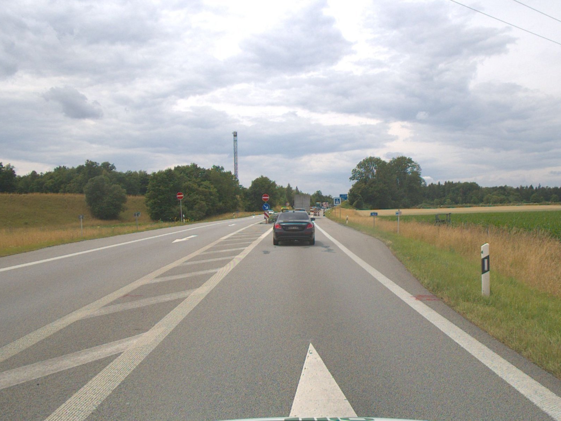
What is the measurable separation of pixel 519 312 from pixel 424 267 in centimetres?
679

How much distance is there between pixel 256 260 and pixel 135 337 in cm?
1031

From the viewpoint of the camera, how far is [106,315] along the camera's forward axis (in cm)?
819

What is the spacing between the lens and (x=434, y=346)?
6403 mm

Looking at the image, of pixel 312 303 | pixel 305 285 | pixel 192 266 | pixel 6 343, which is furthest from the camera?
pixel 192 266

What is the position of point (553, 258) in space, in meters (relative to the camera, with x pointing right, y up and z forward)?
(8.20, -1.37, 16.79)

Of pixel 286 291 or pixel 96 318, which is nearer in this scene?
pixel 96 318

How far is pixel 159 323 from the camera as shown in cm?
757

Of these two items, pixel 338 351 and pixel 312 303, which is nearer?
pixel 338 351

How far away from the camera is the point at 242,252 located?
19974 millimetres

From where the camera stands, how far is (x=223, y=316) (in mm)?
8057

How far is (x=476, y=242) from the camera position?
2191 centimetres

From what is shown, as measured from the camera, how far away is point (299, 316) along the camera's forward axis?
26.5 feet

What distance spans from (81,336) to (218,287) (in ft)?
14.5

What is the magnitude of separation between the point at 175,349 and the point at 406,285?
6461 mm

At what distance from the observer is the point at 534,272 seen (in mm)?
14229

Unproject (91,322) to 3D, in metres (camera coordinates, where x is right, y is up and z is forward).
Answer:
(-2.54, -1.44, 7.69)

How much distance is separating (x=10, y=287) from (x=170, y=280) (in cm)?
305

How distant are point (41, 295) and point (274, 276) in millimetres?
4992

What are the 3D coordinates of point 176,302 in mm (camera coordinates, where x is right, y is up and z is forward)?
(-1691, -1433, 9282)

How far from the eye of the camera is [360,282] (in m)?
11.9

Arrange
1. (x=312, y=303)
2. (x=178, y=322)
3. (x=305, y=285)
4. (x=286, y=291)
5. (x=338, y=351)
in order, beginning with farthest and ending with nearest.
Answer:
(x=305, y=285), (x=286, y=291), (x=312, y=303), (x=178, y=322), (x=338, y=351)

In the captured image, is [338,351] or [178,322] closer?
[338,351]
